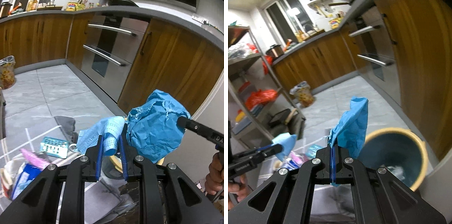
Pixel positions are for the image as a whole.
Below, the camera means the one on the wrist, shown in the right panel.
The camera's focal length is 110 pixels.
which one closer to camera, the crumpled blue paper at x=352, y=127 or the open bin at x=415, y=137?
Options: the open bin | the crumpled blue paper
the crumpled blue paper

What's the spatial distance between the open bin at x=415, y=137 and the crumpled blue paper at x=352, y=127?
Options: 11.3 inches | 2.5 inches | 24.0 inches | 5.3 inches
11.3 inches

What's the z-distance of the spot at x=363, y=88 from the camera?
Options: 47.5 inches | 85.5 inches | 153.8 inches
47.5 inches

